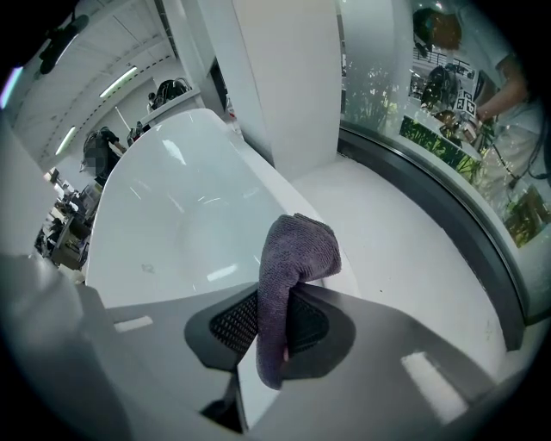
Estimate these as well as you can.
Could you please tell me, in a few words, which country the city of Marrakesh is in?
It is in Morocco.

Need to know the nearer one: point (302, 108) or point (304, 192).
It looks like point (302, 108) is nearer.

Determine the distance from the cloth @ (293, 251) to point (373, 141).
Just about 46 cm.

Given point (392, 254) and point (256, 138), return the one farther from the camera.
Point (256, 138) is deeper.

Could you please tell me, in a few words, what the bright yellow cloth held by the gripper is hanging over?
The cloth is dark purplish-grey, not yellow.

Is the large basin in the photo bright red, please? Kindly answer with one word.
No

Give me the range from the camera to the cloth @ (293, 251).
Roughly 9 cm.

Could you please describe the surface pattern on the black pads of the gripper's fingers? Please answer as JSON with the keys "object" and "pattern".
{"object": "gripper finger pads", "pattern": "mesh-like grid"}

